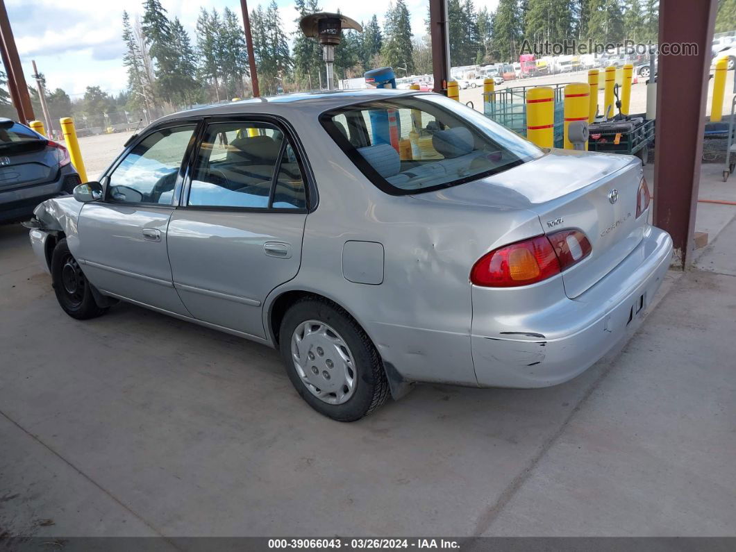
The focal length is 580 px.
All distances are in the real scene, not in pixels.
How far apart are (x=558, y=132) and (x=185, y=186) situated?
33.1ft

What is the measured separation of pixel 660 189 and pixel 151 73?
33.7m

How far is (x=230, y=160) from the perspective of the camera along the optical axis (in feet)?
10.5

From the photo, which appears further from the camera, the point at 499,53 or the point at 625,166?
the point at 499,53

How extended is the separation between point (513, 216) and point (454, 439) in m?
1.16

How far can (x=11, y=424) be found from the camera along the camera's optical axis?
3.26m

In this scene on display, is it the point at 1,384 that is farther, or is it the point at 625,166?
the point at 1,384

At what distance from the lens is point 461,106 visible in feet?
11.7

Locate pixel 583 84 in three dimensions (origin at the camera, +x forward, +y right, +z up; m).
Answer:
(9.44, 3.51, 3.12)

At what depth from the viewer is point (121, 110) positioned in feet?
123

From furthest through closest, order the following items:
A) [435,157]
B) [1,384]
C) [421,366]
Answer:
[1,384]
[435,157]
[421,366]

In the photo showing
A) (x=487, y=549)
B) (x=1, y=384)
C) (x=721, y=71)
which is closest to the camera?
(x=487, y=549)

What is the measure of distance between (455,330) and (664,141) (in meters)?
3.08

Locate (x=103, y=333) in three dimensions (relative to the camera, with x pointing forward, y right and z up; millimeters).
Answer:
(4422, -2014, -439)

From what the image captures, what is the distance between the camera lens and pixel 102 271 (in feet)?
13.4

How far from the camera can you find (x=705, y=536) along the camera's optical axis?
6.77 ft

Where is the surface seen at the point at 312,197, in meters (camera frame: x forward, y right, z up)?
(2.73, -0.26, 0.37)

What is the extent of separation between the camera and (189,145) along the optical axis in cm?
336

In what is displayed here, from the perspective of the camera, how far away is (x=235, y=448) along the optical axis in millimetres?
2842

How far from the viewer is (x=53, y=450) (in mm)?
2967

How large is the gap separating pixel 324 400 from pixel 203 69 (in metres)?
27.8

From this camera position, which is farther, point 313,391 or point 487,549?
point 313,391

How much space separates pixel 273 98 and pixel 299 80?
24220mm
